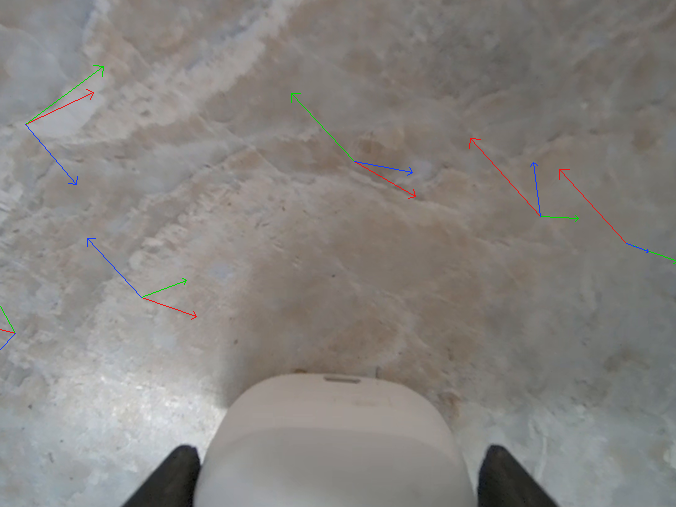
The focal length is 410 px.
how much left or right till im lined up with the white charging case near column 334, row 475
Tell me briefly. 0.2 cm to the right, approximately.
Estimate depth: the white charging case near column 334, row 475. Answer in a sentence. It's 8.0 cm away.
